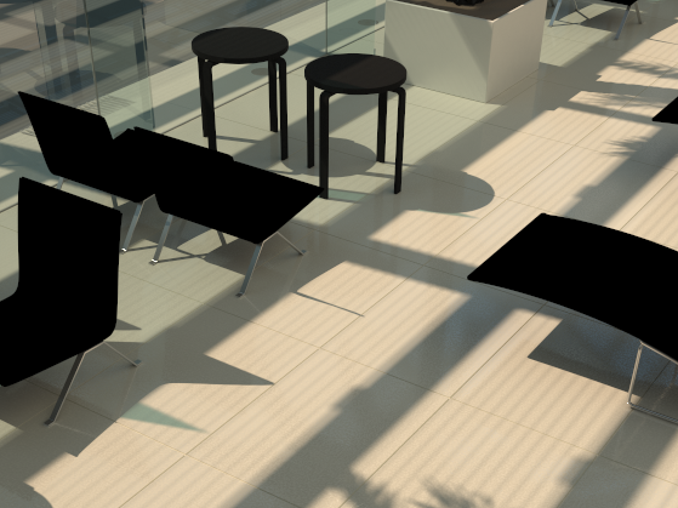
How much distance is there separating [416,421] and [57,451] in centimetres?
177

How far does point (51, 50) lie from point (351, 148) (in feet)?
7.35

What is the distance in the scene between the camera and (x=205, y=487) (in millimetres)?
4788

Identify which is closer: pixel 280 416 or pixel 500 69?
pixel 280 416

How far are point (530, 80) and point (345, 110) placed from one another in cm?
177

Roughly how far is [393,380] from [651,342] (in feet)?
4.34

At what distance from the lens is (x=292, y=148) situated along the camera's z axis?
323 inches

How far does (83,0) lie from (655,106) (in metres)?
4.61

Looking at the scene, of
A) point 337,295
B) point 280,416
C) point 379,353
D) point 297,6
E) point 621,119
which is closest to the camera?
point 280,416

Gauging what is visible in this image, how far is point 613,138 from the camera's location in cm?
846

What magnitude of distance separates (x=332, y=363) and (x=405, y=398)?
1.62 ft

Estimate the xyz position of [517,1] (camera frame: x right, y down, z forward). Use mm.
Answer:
(1480, -2041, 9329)

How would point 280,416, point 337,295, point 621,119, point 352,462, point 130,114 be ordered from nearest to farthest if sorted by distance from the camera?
1. point 352,462
2. point 280,416
3. point 337,295
4. point 130,114
5. point 621,119

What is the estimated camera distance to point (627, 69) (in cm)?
982

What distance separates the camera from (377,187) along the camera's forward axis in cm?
765

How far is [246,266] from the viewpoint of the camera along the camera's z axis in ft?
21.8

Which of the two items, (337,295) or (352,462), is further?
(337,295)

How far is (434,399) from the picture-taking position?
214 inches

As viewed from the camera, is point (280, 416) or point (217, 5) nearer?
point (280, 416)

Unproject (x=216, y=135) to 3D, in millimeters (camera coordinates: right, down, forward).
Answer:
(-935, -881, 8418)

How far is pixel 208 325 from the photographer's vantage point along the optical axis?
603cm

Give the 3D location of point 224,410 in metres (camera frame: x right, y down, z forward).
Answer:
(-0.58, 0.79, 5.32)

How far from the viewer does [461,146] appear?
27.2 feet
